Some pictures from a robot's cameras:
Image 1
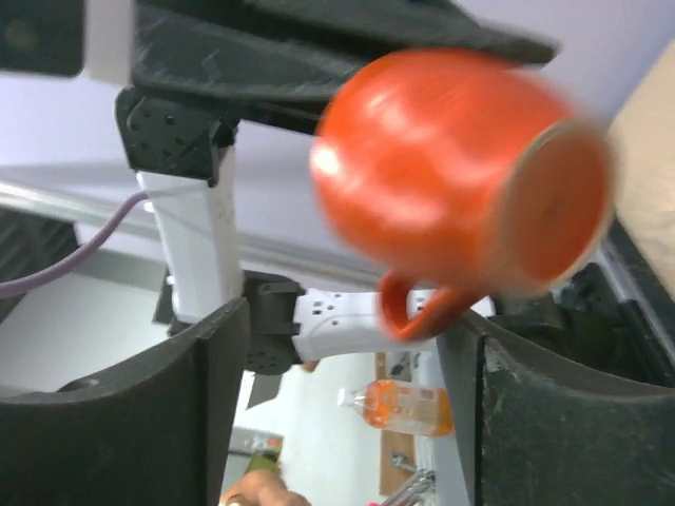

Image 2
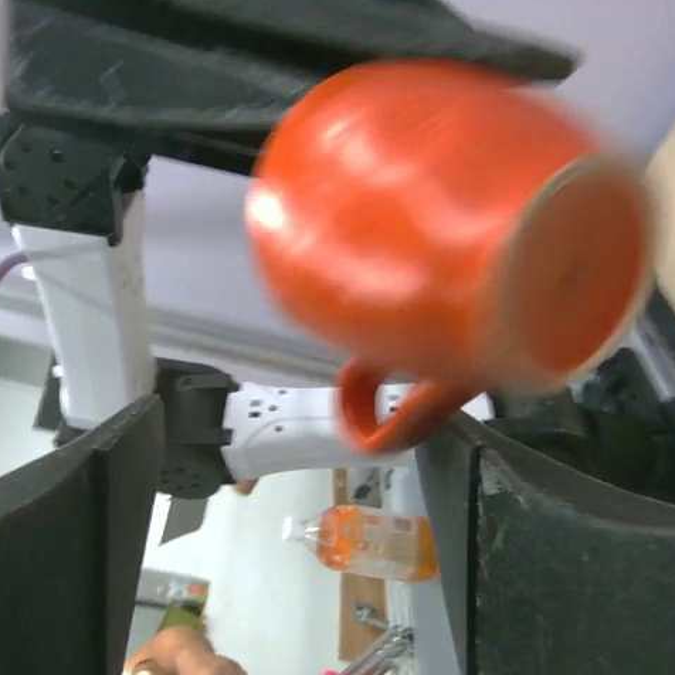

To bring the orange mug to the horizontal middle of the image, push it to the left.
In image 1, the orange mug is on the right.
